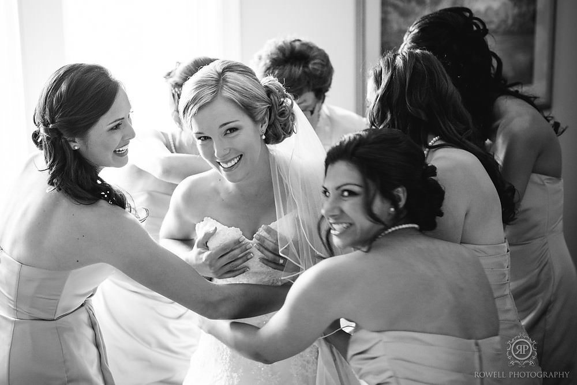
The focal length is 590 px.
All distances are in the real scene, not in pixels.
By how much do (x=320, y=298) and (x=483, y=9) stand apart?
13.5ft

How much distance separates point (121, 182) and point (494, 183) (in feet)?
6.31

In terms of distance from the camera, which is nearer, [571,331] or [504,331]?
[504,331]

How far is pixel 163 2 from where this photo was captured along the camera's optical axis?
4.06 m

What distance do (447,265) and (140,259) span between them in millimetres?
979

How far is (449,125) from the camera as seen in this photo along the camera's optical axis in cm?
208

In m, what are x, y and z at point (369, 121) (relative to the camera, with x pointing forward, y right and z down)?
(2.17, 0.30, -0.26)

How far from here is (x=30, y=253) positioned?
6.29 feet

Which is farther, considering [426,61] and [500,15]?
[500,15]

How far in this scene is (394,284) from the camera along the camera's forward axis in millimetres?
1565

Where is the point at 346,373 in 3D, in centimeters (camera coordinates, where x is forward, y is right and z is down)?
(201, 20, 62)

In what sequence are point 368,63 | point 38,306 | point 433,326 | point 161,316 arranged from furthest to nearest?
point 368,63, point 161,316, point 38,306, point 433,326

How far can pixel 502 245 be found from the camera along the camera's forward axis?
2039 millimetres

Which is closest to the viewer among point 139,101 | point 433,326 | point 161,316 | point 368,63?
point 433,326

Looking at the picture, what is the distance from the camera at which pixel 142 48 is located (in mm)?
3992

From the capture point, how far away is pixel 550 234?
2.88 meters

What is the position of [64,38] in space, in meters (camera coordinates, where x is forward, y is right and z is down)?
(3.30, -1.26, -0.86)

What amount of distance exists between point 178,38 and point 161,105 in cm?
52

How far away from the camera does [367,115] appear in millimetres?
2199

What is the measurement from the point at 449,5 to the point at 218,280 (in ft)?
11.5

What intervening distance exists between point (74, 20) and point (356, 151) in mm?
2536

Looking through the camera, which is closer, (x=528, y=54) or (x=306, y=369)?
(x=306, y=369)

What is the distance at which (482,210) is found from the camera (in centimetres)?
196
